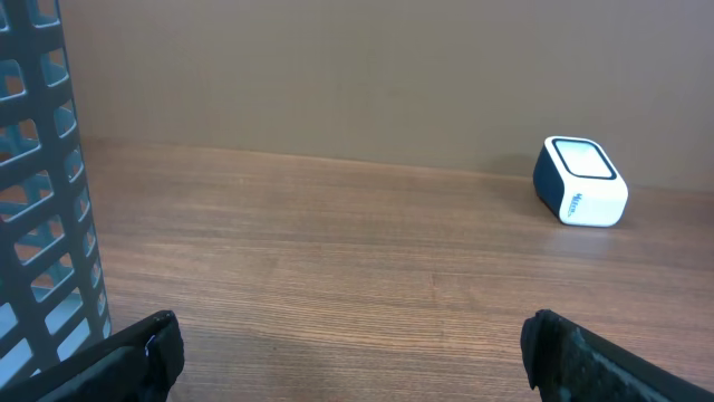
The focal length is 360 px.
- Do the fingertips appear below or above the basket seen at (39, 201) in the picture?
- Below.
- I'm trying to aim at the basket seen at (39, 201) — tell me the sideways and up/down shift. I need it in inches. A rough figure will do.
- Left by 6 in / up by 0 in.
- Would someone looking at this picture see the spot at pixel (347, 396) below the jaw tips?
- Yes.
